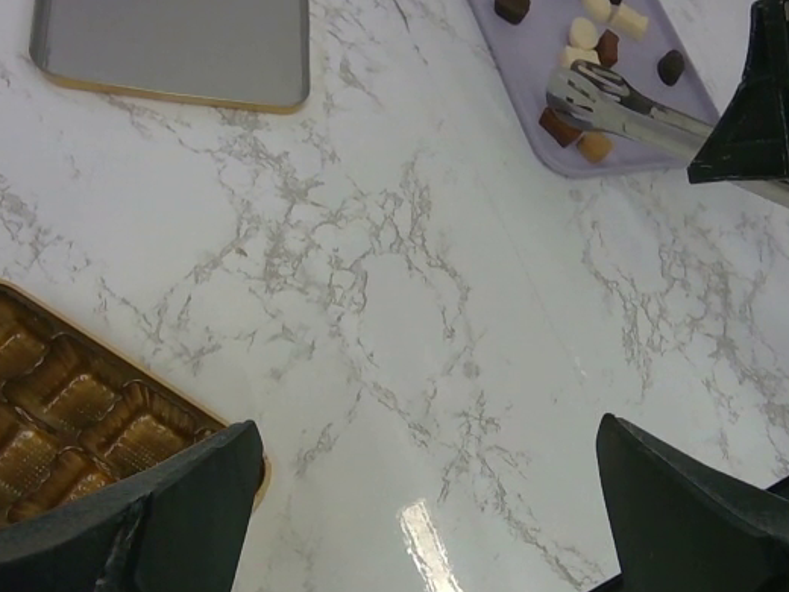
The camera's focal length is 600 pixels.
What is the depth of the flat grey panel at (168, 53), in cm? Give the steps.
Physical size ≈ 19.1 cm
Opposite edges: (31, 53), (308, 53)
Apparent size = 308 − 31 = 277 px
Distance from the camera = focal length × physical size ÷ apparent size = 600 × 19.1 ÷ 277 = 41.4 cm
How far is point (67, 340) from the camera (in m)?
0.301
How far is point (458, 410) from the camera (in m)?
0.409
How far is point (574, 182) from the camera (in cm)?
51.0
